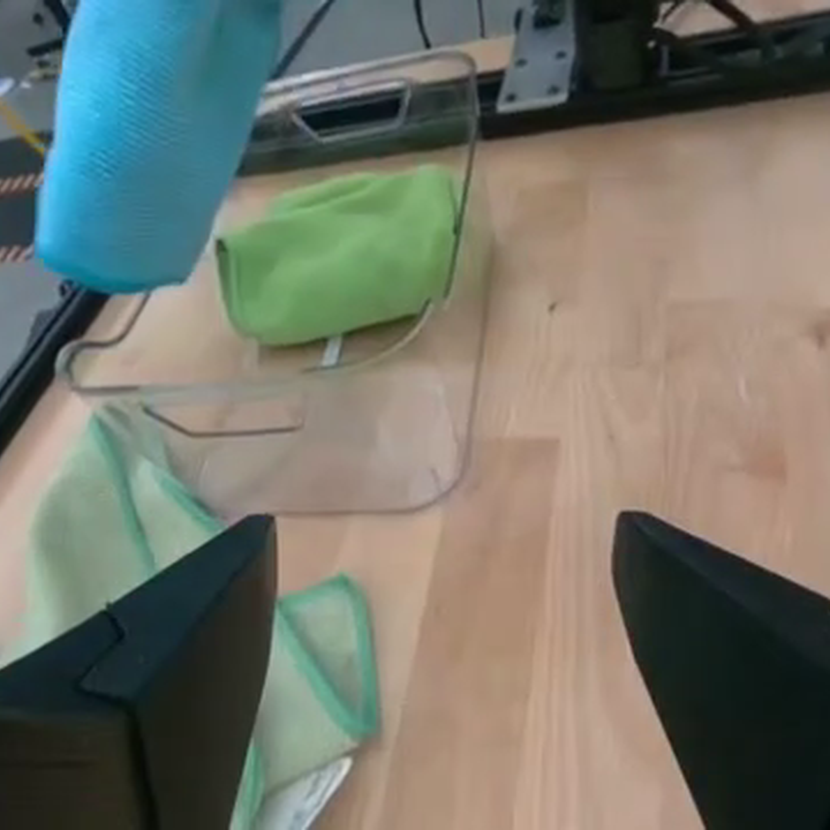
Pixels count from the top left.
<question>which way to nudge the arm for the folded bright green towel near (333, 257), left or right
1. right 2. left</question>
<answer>2.</answer>
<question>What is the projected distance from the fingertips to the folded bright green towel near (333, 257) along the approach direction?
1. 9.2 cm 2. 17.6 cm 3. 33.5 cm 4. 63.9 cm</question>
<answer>3.</answer>
